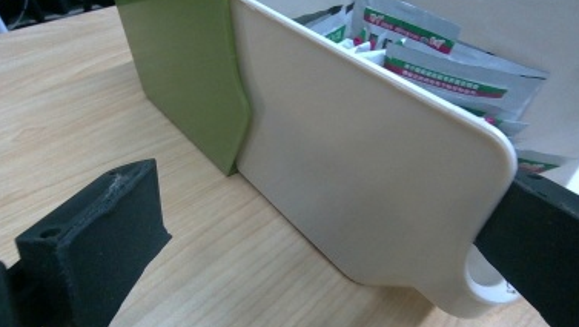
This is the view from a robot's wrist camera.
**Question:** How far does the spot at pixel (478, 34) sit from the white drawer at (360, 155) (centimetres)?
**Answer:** 13.0

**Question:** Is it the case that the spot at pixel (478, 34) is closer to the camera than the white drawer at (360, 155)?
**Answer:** Nope

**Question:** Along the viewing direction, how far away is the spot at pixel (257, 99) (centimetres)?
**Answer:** 14.6

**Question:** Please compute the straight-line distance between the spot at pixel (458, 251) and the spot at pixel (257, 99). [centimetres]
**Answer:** 9.7

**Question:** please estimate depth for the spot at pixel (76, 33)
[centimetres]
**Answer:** 34.5

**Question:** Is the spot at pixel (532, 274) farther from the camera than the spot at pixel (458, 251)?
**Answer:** Nope

